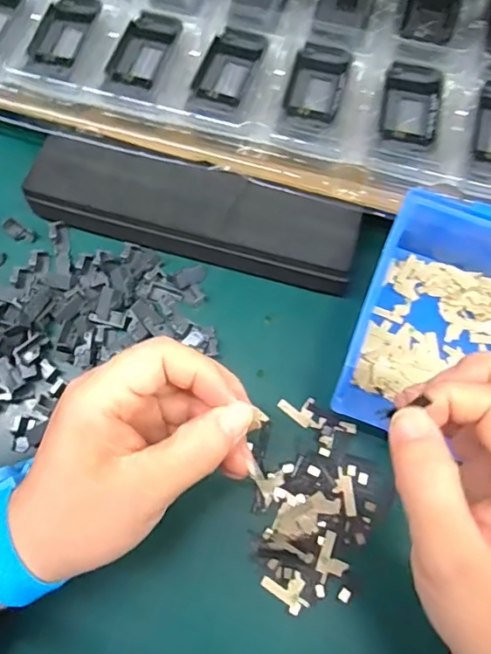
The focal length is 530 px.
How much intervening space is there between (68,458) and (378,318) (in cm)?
21.5

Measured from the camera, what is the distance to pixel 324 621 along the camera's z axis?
30.3 centimetres

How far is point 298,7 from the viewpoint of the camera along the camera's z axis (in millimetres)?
363

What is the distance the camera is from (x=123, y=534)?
212 millimetres

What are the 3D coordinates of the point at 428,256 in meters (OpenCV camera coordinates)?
(0.122, -0.048, 0.360)

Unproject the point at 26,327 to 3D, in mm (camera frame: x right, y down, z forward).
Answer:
(-139, -1, 331)

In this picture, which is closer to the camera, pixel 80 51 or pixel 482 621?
pixel 482 621

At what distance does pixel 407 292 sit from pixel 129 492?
22.5 centimetres

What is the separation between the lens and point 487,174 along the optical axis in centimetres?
31.8

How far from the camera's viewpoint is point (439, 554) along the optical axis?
0.20 metres

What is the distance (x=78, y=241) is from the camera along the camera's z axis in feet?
1.20

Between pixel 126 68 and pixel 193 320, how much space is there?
17.5 centimetres

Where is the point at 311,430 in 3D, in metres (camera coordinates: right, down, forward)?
(0.039, 0.062, 0.332)

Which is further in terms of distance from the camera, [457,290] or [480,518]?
[457,290]

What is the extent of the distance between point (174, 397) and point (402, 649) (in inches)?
7.29

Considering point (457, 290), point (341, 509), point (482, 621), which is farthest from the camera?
point (457, 290)

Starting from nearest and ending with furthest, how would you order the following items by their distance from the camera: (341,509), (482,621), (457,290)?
(482,621) → (341,509) → (457,290)

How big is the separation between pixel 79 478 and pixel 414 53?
0.33m

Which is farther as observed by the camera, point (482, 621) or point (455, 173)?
point (455, 173)

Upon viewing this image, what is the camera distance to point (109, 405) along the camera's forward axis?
21.4 centimetres

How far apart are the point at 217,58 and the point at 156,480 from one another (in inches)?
10.81

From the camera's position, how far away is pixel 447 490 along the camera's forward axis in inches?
7.81

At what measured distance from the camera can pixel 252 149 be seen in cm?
32.8
